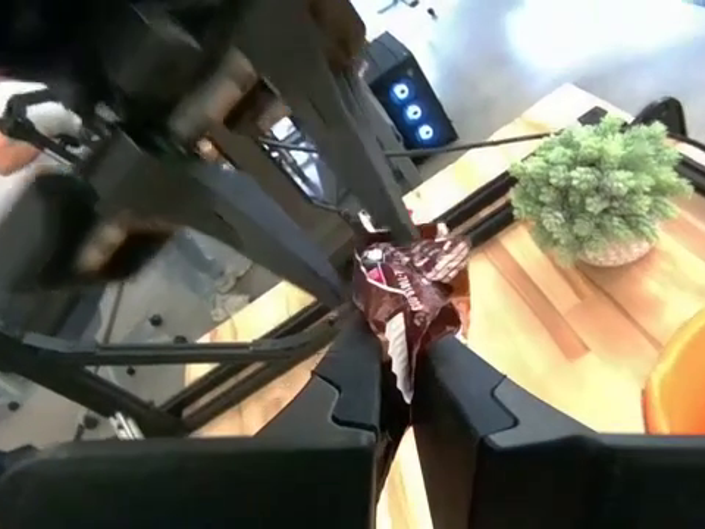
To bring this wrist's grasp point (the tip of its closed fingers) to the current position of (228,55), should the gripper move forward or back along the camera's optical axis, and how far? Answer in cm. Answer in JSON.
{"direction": "forward", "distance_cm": 3.8}

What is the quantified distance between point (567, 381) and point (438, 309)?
40.8cm

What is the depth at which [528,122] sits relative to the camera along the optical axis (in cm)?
70.5

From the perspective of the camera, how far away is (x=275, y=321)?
76.2cm

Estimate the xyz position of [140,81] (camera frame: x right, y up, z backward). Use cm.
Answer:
(-6.4, 5.5, -14.3)

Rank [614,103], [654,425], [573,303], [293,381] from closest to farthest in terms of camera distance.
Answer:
[654,425] < [573,303] < [293,381] < [614,103]

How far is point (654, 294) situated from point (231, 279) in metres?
2.267

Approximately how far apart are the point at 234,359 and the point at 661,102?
0.608m

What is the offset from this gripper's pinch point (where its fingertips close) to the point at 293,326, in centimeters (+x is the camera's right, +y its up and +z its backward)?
(-9.8, -7.2, -58.3)

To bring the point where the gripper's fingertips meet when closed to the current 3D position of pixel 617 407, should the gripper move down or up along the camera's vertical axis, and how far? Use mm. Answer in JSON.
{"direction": "down", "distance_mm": 105}

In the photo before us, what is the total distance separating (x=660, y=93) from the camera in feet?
5.767

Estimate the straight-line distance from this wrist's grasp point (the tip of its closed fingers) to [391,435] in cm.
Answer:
2.6

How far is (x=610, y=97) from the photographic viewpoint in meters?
1.894

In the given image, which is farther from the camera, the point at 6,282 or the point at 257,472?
the point at 6,282

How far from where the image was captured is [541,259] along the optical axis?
1.786 feet

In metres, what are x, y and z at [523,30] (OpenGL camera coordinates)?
(0.967, 1.323, -2.650)

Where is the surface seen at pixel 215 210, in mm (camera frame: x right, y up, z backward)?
(-42, 16, -146)

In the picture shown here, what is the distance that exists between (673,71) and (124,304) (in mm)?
3202

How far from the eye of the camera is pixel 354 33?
0.160 m

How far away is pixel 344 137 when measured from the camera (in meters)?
0.133

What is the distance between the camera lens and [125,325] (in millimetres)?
2933

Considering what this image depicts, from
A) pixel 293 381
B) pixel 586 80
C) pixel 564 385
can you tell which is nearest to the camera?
pixel 564 385

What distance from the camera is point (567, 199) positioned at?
0.431m

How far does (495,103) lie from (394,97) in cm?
53.1

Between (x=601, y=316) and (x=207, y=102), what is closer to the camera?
(x=207, y=102)

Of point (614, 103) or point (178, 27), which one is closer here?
point (178, 27)

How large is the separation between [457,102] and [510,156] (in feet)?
6.560
